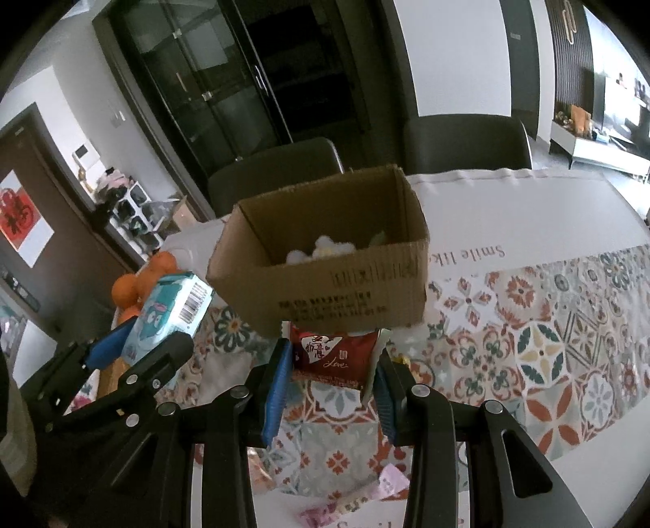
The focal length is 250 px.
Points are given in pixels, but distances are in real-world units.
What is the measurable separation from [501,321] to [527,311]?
50 millimetres

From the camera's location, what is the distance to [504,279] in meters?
0.32

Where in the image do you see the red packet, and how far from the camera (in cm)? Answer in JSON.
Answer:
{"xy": [333, 353], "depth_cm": 10.7}

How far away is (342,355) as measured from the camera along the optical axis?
0.342 feet

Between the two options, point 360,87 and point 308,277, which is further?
point 360,87

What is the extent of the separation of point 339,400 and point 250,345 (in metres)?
0.17

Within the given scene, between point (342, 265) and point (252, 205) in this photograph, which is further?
point (252, 205)

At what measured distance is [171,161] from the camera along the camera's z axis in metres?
1.30

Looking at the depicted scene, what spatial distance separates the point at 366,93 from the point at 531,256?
4.472 ft

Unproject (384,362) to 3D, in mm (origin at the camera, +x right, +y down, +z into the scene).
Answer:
(22, 33, 95)

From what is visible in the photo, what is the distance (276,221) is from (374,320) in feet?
0.67

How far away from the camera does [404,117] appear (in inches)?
46.29

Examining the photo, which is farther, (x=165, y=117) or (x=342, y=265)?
(x=165, y=117)

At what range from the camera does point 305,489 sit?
224 mm

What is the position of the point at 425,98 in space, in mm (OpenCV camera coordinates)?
(503, -939, 979)

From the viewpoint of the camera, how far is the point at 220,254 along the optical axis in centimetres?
28.8

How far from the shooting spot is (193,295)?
139mm

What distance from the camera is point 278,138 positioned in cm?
132.3
